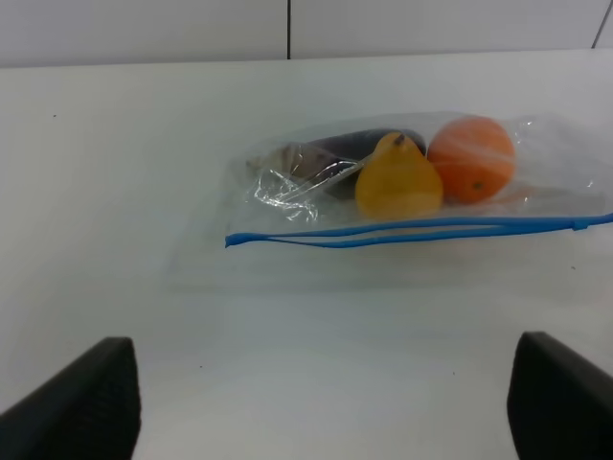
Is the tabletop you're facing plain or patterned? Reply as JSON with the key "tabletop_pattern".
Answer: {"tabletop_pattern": "plain"}
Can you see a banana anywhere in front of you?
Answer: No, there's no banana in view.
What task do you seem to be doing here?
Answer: Handling a clear bag of produce
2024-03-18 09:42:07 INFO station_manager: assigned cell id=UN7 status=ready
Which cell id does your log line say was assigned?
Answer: The assigned cell id is UN7.
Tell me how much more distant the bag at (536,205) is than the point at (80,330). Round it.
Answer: 10 centimetres
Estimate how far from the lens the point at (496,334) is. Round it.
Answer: 46 centimetres
